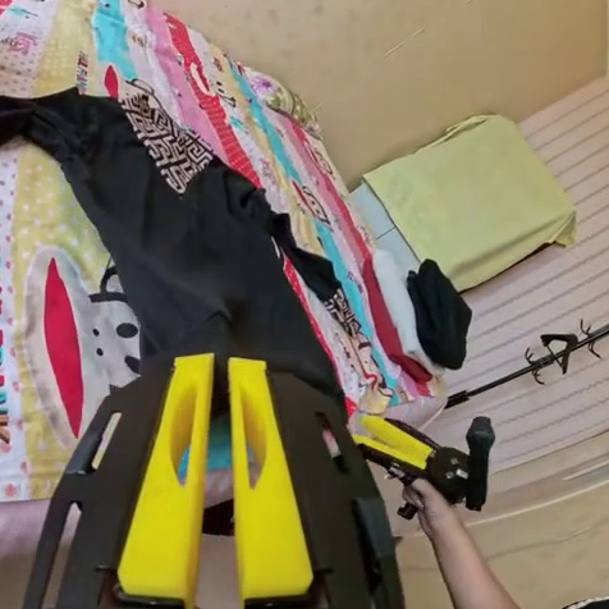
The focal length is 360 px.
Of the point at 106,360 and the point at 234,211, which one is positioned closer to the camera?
the point at 106,360

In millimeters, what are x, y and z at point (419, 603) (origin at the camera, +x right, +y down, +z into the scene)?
(467, 1000, 972)

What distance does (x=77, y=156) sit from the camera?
38.1 cm

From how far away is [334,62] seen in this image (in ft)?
5.080

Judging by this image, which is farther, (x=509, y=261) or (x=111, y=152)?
(x=509, y=261)

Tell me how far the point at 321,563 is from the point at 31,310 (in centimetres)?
31.4

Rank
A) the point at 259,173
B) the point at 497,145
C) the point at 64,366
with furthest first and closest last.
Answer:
the point at 497,145 → the point at 259,173 → the point at 64,366

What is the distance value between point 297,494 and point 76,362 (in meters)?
0.274

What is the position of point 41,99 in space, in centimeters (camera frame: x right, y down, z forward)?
(-33.1, -30.1, 36.9)

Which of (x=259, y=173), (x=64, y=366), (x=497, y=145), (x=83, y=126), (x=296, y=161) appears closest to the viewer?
(x=64, y=366)

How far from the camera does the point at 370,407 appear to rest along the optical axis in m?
0.707

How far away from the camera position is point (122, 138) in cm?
48.8

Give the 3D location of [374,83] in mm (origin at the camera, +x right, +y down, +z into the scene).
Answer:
(400, -1138, 1726)

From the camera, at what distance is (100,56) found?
57.6 cm

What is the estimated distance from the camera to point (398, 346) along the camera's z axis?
96.1 cm

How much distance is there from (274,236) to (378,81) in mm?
1498

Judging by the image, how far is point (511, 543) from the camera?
1.133 m

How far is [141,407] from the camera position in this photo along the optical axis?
8.8 cm

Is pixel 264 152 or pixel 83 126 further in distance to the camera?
pixel 264 152

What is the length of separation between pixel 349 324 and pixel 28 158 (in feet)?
2.204

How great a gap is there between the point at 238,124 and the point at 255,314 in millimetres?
690

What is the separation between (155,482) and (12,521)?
22.2cm

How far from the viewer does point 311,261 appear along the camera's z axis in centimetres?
75.9
